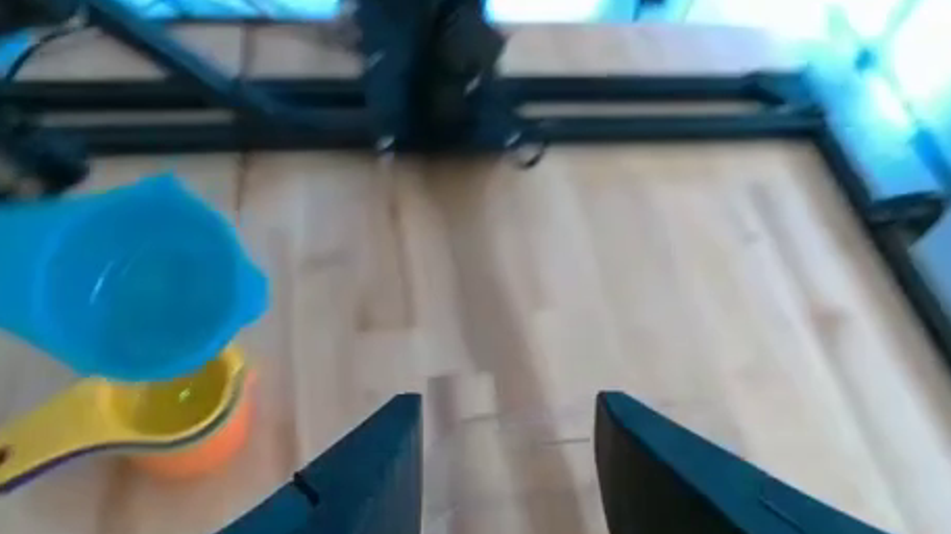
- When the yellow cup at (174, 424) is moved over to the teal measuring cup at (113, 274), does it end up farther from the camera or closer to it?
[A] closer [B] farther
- A
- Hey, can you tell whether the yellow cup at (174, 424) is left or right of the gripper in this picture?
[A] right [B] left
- B
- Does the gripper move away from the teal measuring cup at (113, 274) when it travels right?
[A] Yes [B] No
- A
